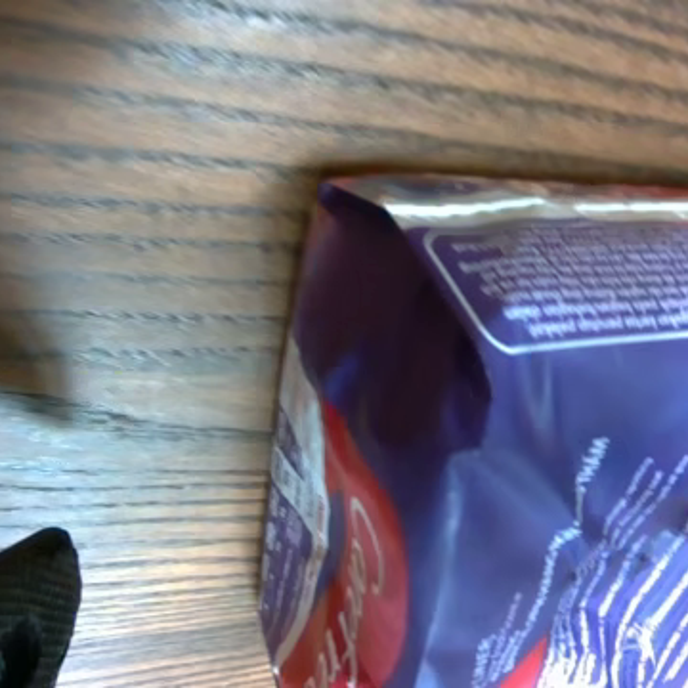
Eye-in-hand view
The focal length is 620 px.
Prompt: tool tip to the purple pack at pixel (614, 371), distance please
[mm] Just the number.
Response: 47

